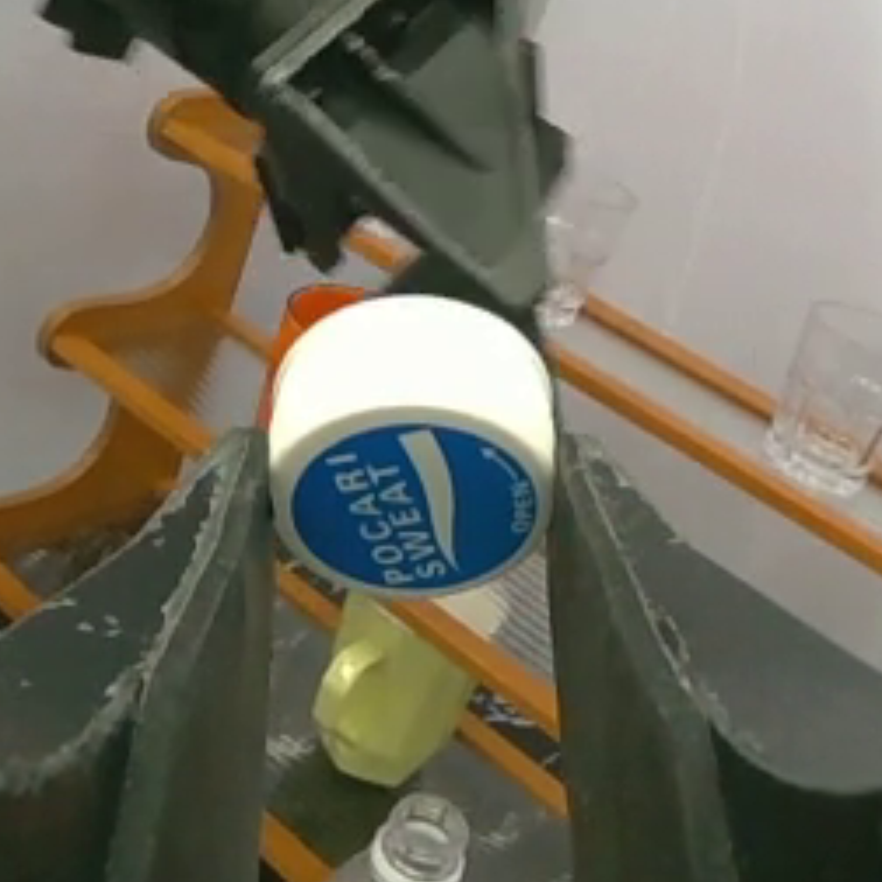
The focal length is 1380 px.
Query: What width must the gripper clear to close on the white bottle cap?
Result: ~0.026 m
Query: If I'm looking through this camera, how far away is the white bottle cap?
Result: ~0.127 m
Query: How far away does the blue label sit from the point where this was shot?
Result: ~0.131 m
